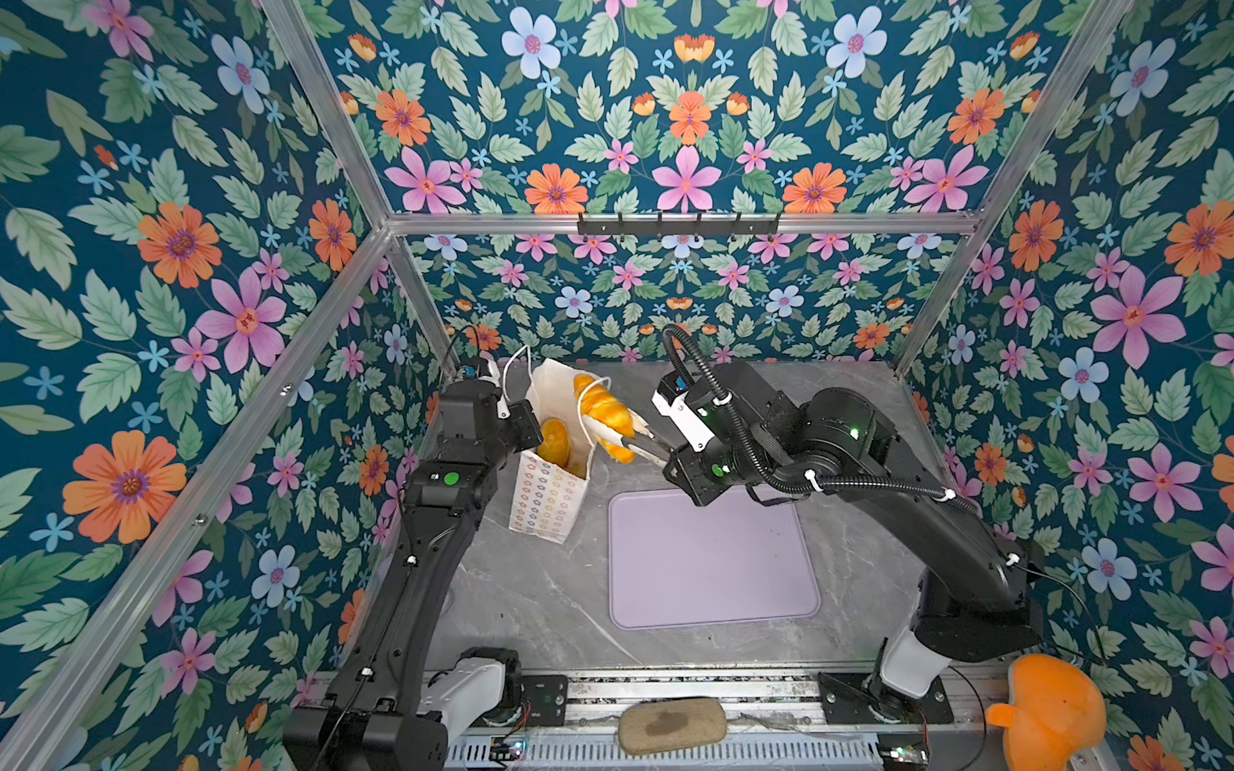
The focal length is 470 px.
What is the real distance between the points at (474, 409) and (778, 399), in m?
0.333
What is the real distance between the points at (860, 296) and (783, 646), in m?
0.783
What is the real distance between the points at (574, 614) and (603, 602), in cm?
5.4
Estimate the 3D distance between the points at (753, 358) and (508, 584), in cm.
80.7
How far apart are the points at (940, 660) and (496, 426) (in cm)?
59.2
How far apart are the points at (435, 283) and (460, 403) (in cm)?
68.6
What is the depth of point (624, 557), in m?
0.904
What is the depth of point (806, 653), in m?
0.807
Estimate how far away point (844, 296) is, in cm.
110.9
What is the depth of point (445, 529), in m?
0.475
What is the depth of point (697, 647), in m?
0.816
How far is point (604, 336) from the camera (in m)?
1.199
